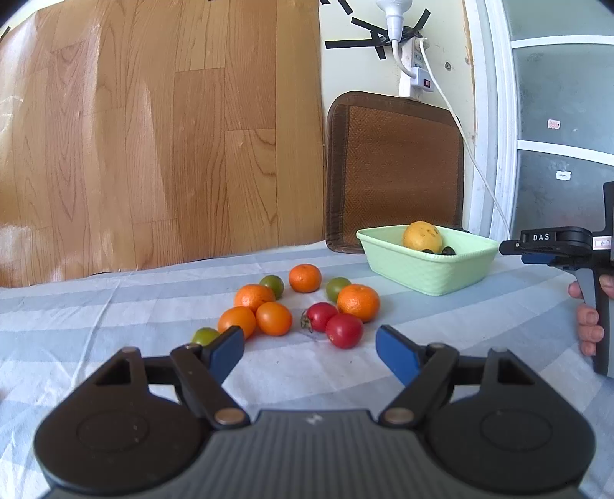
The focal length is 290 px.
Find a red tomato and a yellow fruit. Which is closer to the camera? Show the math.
Red tomato: pixel (344, 329), depth ≈ 22.1 cm
Yellow fruit: pixel (421, 236), depth ≈ 41.1 cm
Comparison: 22.1 < 41.1
Closer to the camera: red tomato
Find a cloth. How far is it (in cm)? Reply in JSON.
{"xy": [122, 305], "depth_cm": 28.6}
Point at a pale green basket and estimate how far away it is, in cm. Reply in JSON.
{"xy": [425, 272], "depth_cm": 30.6}
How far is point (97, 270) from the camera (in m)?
0.405
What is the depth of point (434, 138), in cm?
55.9
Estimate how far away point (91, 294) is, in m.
0.311
